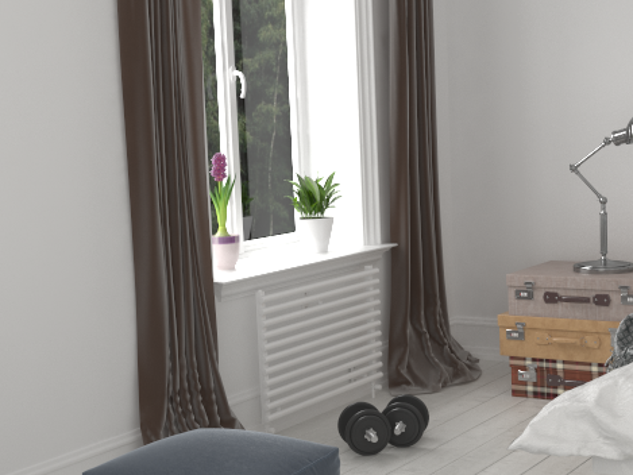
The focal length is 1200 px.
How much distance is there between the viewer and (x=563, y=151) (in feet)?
19.1

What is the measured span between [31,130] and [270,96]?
183 cm

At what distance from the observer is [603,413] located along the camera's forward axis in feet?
11.1

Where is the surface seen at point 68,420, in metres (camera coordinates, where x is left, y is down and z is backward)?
(0.82, 0.60, -3.94)

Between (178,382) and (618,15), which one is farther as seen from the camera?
(618,15)

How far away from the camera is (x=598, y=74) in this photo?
18.7 feet

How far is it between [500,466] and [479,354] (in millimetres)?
1900

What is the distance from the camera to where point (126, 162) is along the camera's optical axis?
4.15 m

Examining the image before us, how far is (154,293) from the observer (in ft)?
13.7

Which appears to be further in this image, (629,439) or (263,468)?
(629,439)

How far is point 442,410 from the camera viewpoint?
202 inches

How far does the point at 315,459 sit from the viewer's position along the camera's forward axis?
3209 mm

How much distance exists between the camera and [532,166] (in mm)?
5929

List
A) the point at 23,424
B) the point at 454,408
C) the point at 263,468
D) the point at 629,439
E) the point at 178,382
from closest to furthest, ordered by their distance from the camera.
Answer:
the point at 263,468, the point at 629,439, the point at 23,424, the point at 178,382, the point at 454,408

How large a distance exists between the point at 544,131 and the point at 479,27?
0.62 m

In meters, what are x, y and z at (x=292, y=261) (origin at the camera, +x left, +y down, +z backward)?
(0.10, 0.10, -5.05)

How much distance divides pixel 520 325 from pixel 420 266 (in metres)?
0.61

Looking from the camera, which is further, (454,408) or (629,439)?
(454,408)

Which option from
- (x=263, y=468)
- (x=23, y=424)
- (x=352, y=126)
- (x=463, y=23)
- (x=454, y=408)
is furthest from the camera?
(x=463, y=23)

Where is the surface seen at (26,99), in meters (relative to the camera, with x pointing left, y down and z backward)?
(0.91, -0.43, -3.77)

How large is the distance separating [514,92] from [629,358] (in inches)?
99.3

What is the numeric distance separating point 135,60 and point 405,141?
1.78 meters

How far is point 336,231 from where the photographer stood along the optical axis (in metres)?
5.62
